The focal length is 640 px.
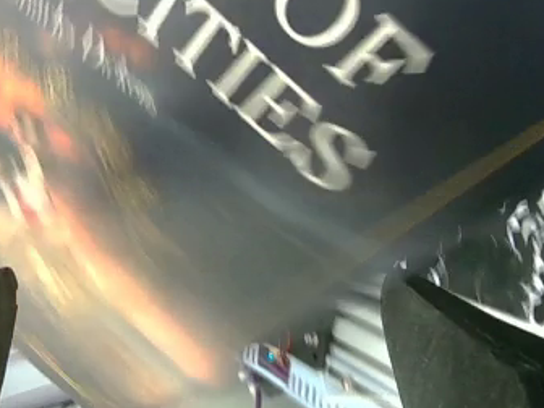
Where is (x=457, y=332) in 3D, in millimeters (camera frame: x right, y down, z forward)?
(31, 22, 110)

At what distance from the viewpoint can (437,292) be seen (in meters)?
0.13

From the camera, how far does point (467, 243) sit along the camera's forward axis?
48.8 centimetres

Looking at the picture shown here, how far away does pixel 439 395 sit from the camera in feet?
0.39

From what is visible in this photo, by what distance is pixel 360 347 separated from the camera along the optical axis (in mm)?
585

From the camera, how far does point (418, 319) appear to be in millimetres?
129

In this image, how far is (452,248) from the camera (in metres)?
0.50

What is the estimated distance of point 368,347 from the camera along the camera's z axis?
0.58m

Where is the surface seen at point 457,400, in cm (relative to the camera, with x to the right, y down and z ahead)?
(3.1, 3.3, 11.0)

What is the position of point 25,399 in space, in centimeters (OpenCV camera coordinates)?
(-35.2, 27.8, 87.0)

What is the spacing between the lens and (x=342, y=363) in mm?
603

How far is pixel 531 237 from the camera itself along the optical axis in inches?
17.60
